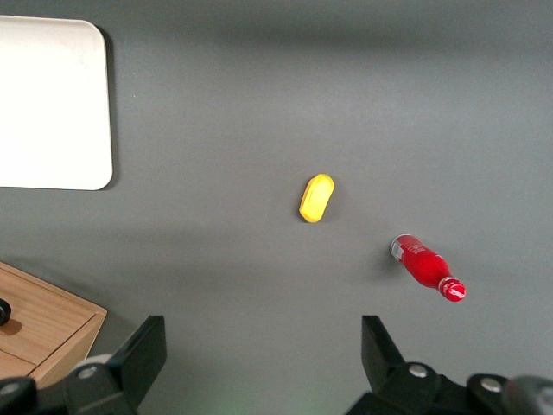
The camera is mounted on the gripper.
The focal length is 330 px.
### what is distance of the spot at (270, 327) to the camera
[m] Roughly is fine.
roughly 0.63 meters

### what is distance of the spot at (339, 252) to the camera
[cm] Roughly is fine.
roughly 61 centimeters

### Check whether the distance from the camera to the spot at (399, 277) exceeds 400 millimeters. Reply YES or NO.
YES

